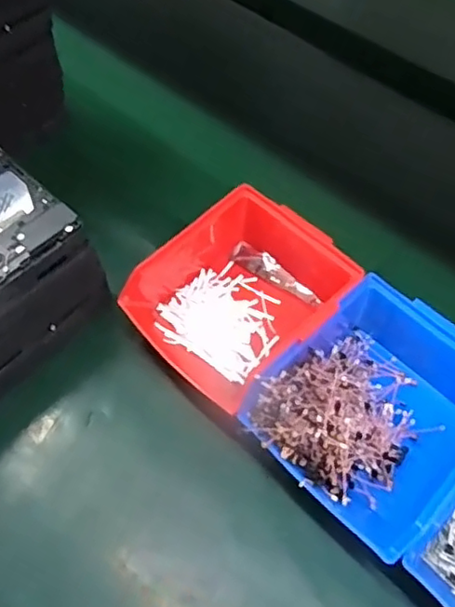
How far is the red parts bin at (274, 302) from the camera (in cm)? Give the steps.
Opposite edges: (305, 220), (166, 362)
True size ≈ 15.0 cm
Apparent size = √((305 − 166)² + (362 − 220)²) = 199 px
Focal length ≈ 600 px
Depth = focal length × true size / apparent size = 600 × 15.0 / 199 = 45.2 cm
